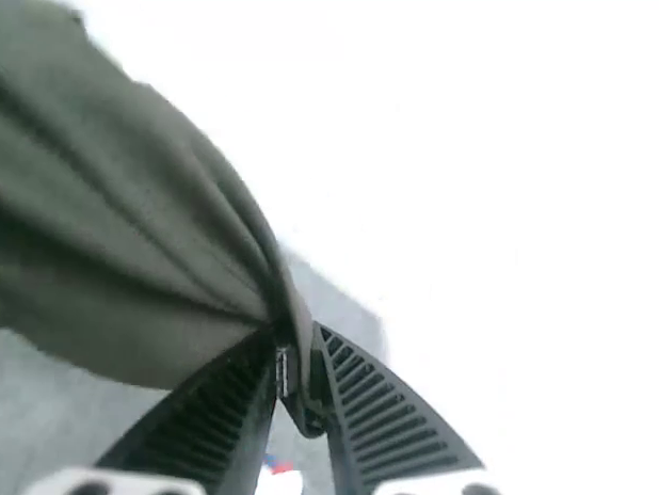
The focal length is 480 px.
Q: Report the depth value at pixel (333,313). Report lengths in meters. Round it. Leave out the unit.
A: 0.65
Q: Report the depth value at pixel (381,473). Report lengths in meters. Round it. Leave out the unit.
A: 0.08
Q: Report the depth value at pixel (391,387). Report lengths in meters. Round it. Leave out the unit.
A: 0.10
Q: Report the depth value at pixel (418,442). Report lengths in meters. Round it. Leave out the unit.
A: 0.09
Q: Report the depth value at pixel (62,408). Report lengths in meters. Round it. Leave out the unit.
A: 0.33
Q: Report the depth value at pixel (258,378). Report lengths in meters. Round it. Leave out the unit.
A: 0.11
